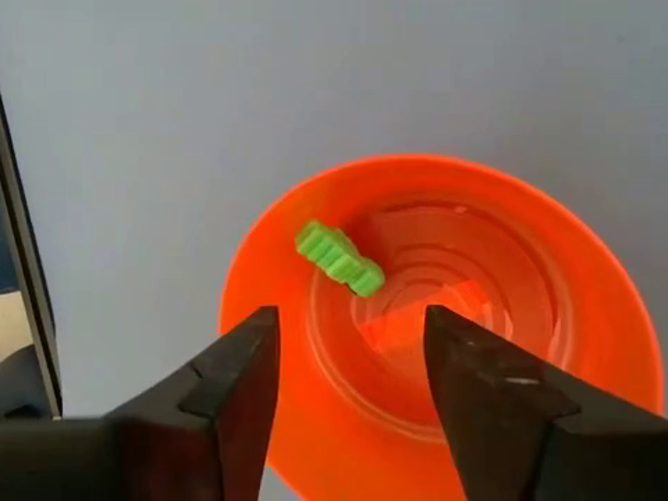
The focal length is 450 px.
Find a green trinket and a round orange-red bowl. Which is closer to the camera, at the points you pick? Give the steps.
Green trinket: at (340, 260), depth ≈ 14.5 cm
Round orange-red bowl: at (393, 354), depth ≈ 17.0 cm
Depths: 14.5 < 17.0
Closer: green trinket
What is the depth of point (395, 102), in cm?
15.1
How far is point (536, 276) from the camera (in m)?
0.14
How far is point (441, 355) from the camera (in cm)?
9.7
